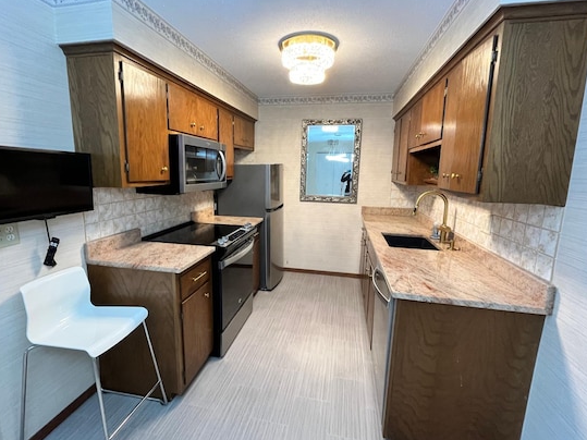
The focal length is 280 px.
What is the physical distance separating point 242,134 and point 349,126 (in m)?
1.39

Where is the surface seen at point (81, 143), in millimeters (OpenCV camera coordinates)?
(-1255, -456, 1634)

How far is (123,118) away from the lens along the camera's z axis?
5.31 feet

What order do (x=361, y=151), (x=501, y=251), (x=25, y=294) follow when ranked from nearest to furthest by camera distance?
1. (x=25, y=294)
2. (x=501, y=251)
3. (x=361, y=151)

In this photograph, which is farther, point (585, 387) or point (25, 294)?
point (25, 294)

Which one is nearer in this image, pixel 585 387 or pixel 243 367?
pixel 585 387

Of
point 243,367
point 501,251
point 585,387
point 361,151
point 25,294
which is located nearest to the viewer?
point 585,387

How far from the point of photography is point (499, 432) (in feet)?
4.69

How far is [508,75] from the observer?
1.20 metres

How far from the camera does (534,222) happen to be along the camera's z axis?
56.0 inches

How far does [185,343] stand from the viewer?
1.82m

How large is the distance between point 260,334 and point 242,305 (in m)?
0.31

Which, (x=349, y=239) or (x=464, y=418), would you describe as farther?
(x=349, y=239)

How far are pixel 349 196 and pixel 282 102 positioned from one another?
1534mm

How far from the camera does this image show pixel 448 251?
214cm

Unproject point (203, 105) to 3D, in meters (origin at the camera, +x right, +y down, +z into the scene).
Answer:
(-0.79, -1.01, 2.45)

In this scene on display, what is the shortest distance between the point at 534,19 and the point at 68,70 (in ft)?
7.55

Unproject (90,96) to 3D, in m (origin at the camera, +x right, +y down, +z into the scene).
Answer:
(-1.16, -0.71, 1.58)

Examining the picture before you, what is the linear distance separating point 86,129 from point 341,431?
2292mm

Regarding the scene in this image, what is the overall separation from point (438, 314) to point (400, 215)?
7.99 feet

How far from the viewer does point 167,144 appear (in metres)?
1.99

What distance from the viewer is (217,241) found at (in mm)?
2206

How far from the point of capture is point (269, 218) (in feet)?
10.6
